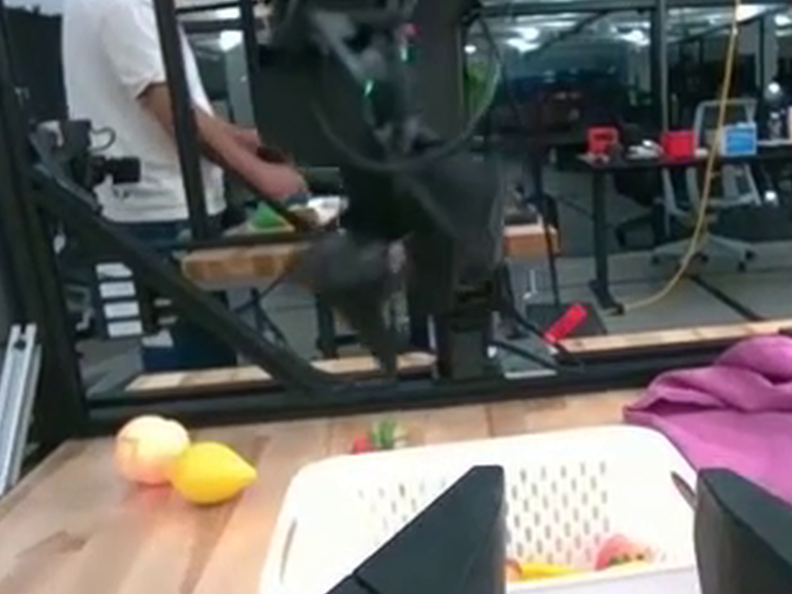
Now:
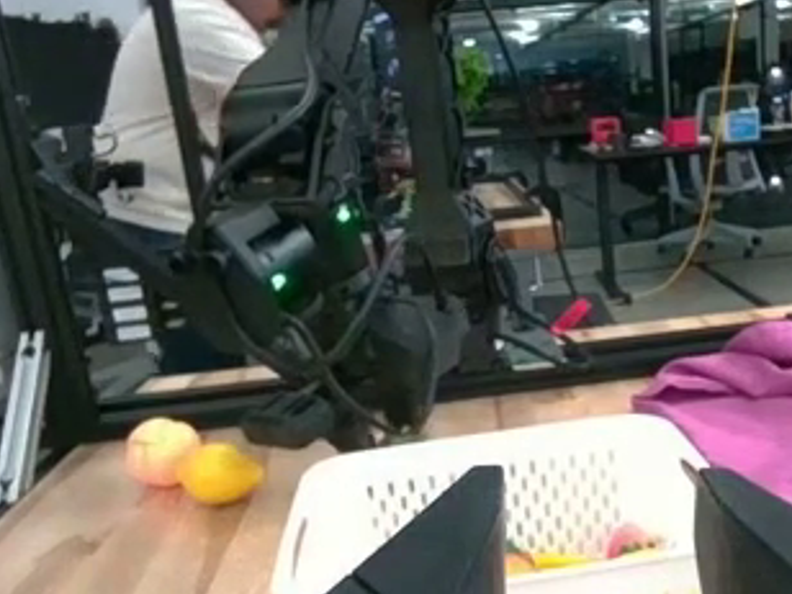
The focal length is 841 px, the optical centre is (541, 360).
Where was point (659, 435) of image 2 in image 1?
[650, 447]
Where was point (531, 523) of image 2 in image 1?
[520, 531]
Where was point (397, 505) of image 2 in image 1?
[387, 509]
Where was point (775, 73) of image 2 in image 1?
[773, 89]
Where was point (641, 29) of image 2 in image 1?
[641, 41]
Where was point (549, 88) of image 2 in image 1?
[547, 97]
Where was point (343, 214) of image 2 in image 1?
moved
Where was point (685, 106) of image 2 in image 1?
[683, 119]
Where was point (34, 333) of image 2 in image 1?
[26, 326]
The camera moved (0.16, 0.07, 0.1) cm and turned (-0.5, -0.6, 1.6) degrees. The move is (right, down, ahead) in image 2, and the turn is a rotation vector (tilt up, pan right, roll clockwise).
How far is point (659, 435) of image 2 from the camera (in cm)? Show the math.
Match in image 1: (650, 447)
Lens distortion: small
With the camera's turn undone = (650, 447) rotated by (0.5, 0.6, -1.6) degrees = (661, 437)
Disparity in x = 661 - 659 = 2 px, too small to triangulate
Estimated depth ≈ 45.2 cm
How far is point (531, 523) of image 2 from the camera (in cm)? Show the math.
Match in image 1: (520, 531)
Lens distortion: small
With the camera's turn undone = (520, 531) rotated by (0.5, 0.6, -1.6) degrees = (534, 524)
Disparity in x = 534 - 531 = 3 px, too small to triangulate
Estimated depth ≈ 46.5 cm
